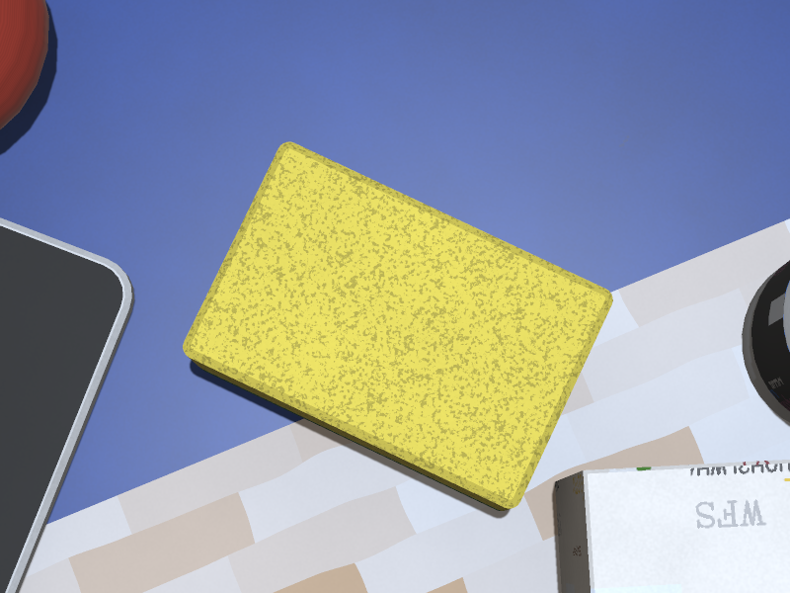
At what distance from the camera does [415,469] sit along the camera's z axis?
0.498 m

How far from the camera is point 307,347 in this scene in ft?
1.546

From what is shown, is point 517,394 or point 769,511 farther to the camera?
point 517,394

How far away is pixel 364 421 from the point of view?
1.539ft

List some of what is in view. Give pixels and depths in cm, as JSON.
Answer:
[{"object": "sponge", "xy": [397, 326], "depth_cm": 47.2}]

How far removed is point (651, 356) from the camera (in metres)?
0.512

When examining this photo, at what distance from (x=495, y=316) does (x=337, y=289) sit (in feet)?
0.123

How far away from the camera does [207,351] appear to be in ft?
1.545

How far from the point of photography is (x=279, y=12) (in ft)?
1.717

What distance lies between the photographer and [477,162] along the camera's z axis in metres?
0.518

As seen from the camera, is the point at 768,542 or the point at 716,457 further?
the point at 716,457

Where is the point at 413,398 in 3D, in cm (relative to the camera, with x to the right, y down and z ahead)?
(0.4, 2.4, 47.0)

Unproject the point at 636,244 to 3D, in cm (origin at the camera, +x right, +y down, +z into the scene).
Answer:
(6.2, -1.3, 51.6)

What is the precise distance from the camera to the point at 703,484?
42.7 centimetres

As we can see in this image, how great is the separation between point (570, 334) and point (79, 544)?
0.136m

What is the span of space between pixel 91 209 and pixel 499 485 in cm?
13.1

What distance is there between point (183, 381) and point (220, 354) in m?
0.044

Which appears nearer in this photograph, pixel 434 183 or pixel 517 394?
pixel 517 394
